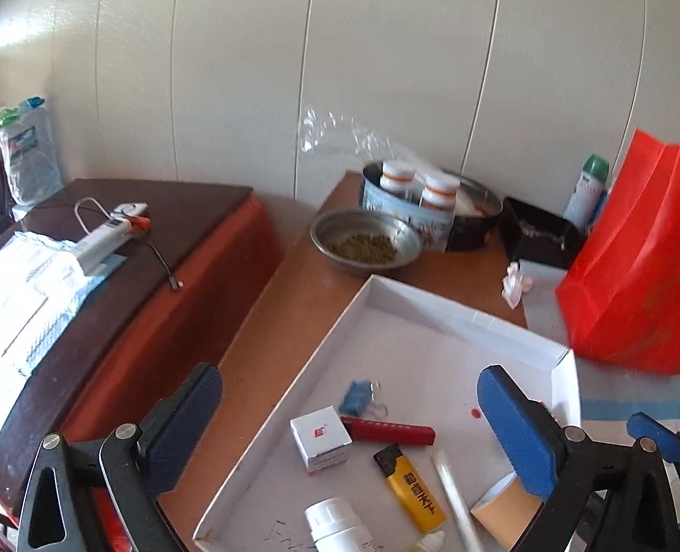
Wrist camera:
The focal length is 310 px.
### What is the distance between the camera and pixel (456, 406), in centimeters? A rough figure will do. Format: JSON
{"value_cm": 25}

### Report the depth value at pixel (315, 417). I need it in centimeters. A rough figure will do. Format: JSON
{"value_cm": 19}

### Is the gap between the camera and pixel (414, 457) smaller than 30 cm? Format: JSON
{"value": true}

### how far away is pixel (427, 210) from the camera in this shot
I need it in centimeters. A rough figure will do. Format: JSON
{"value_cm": 42}

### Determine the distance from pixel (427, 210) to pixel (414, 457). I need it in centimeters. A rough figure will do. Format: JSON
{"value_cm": 33}

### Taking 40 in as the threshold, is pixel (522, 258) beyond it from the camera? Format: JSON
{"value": false}

